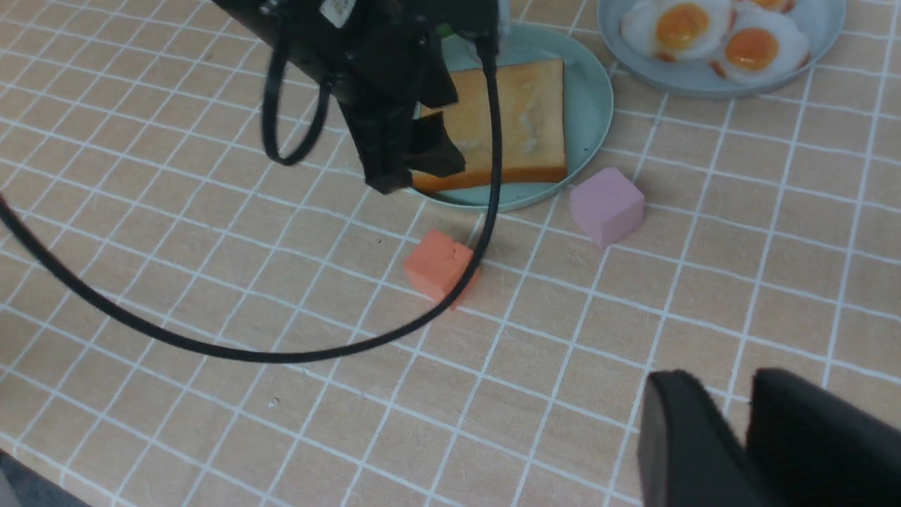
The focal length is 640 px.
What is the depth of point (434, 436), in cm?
40.4
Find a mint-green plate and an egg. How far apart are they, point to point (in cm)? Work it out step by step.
Mint-green plate: at (536, 43), depth ≈ 54.7 cm
Egg: at (673, 30), depth ≈ 51.9 cm
Gap across the image ≈ 10.8 cm
Depth gap = 54.7 − 51.9 = 2.8 cm
Straight-line distance = √(gap across the image² + depth gap²) = √(10.8² + 2.8²) = 11.2 cm
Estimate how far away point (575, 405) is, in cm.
39.7
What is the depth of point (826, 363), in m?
0.383
